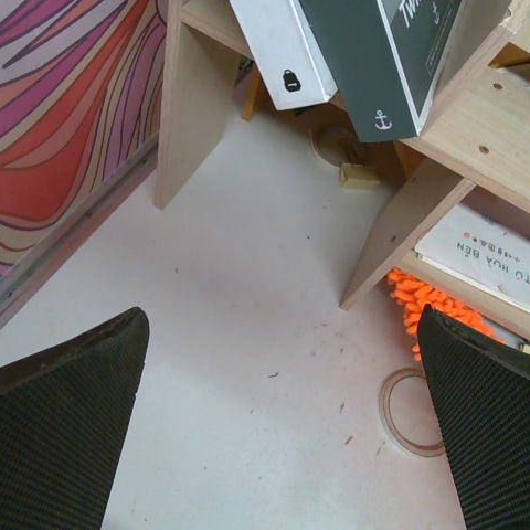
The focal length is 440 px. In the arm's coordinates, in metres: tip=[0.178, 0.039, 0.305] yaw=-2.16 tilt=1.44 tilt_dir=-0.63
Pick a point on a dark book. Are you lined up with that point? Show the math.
Dark book: at (383, 46)
Going straight down, the gripper lands at: (187, 450)
Offset right in the image ≈ 0.050 m
Offset up in the image ≈ 0.154 m
Image right, in the arm's axes = (cos(yaw), sin(yaw)) = (cos(-2.16), sin(-2.16)) = (-0.556, -0.831)
Image up, in the arm's axes = (-sin(yaw), cos(yaw)) = (0.831, -0.556)
Move = offset right × image right + offset up × image up = 0.050 × (-0.556, -0.831) + 0.154 × (0.831, -0.556) = (0.100, -0.127) m
Target = tip + move = (0.178, 0.039) + (0.100, -0.127) = (0.278, -0.088) m
Distance to move = √(0.100² + (-0.127)²) = 0.162 m
Lined up (within 0.02 m)? 0.162 ≥ 0.02, so no
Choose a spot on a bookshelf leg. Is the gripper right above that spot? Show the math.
Bookshelf leg: at (435, 188)
Going straight down, the gripper lands at: (187, 450)
Offset right in the image ≈ 0.169 m
Offset up in the image ≈ 0.190 m
Image right, in the arm's axes = (cos(yaw), sin(yaw)) = (cos(-2.16), sin(-2.16)) = (-0.556, -0.831)
Image up, in the arm's axes = (-sin(yaw), cos(yaw)) = (0.831, -0.556)
Move = offset right × image right + offset up × image up = 0.169 × (-0.556, -0.831) + 0.190 × (0.831, -0.556) = (0.064, -0.246) m
Target = tip + move = (0.178, 0.039) + (0.064, -0.246) = (0.242, -0.207) m
Distance to move = √(0.064² + (-0.246)²) = 0.254 m
Lined up (within 0.02 m)? 0.254 ≥ 0.02, so no
